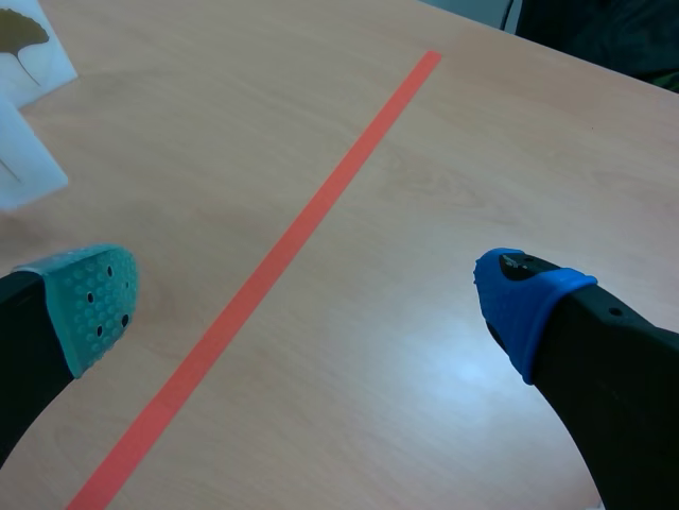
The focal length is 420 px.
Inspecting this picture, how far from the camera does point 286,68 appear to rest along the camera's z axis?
18.47 inches

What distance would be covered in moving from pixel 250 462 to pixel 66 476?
117 mm

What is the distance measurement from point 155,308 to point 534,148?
0.396 metres

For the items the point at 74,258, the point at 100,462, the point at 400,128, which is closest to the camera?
the point at 74,258

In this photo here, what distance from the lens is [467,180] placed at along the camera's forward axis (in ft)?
1.337

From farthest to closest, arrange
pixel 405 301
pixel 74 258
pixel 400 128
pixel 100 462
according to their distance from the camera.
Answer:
pixel 400 128
pixel 405 301
pixel 100 462
pixel 74 258

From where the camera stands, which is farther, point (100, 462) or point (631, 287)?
point (631, 287)

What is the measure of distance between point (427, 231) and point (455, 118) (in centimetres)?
15.3

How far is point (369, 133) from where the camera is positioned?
42.9 centimetres

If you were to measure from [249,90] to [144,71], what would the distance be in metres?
0.120

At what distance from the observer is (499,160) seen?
16.64 inches

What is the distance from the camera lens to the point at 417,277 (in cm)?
35.2

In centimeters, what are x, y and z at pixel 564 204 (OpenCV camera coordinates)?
(21.3, -4.7, 40.1)

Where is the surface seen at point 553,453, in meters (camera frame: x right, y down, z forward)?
(0.147, 0.142, 0.291)

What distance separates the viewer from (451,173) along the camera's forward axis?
41.0 centimetres

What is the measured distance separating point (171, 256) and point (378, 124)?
24.4 centimetres

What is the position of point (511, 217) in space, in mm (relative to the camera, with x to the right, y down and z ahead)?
(156, -34, 389)

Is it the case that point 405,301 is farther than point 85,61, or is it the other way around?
point 85,61

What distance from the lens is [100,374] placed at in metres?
0.294

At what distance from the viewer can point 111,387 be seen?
0.954 feet

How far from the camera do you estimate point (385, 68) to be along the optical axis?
18.95 inches

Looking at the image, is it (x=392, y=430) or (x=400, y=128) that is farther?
(x=400, y=128)

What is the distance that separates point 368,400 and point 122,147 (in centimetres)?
32.8
